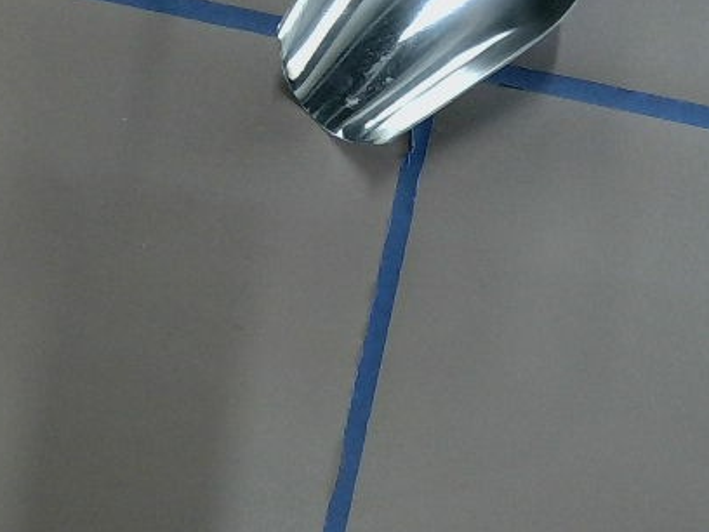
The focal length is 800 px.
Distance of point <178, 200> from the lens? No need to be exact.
around 0.37 meters
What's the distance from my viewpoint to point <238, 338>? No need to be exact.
around 0.37 meters
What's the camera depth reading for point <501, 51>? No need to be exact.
around 0.34 meters
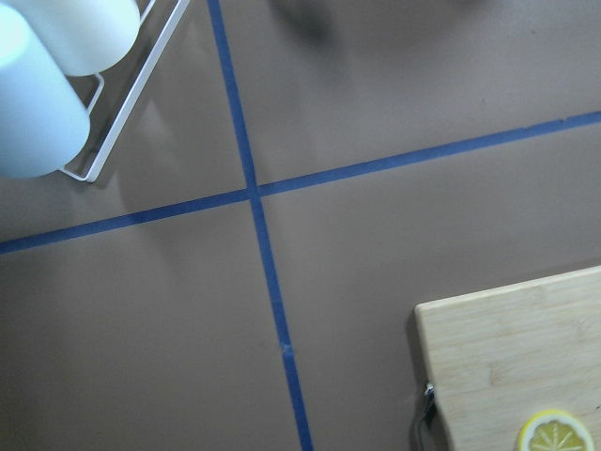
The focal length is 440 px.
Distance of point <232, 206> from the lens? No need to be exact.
around 0.37 meters
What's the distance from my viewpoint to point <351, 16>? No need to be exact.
around 0.37 meters
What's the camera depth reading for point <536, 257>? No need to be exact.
around 0.37 meters
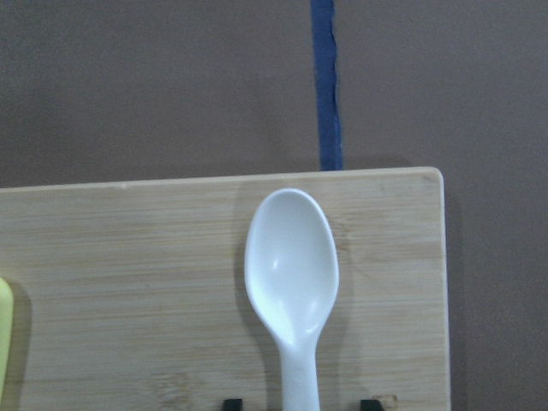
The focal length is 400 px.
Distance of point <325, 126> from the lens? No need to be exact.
around 0.16 meters
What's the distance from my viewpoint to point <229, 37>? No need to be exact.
around 0.16 meters
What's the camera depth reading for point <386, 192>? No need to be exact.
around 0.15 meters
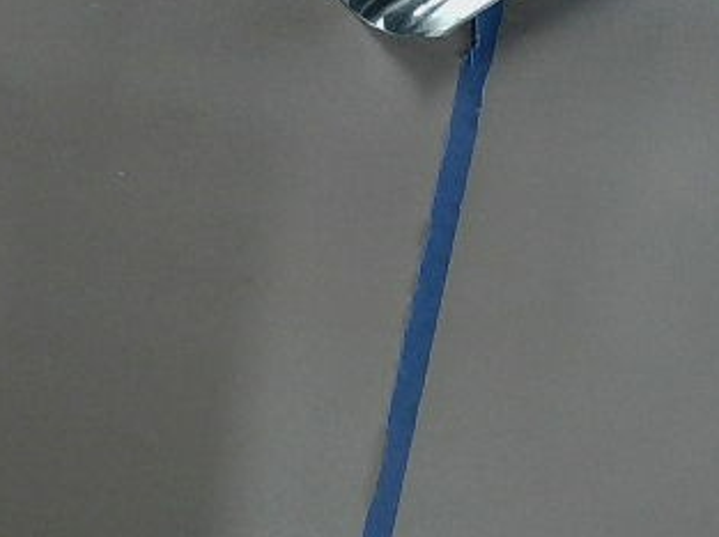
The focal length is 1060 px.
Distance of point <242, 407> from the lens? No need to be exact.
around 0.38 meters
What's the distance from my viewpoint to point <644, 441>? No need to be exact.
around 0.37 meters
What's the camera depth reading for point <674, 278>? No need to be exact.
around 0.37 meters
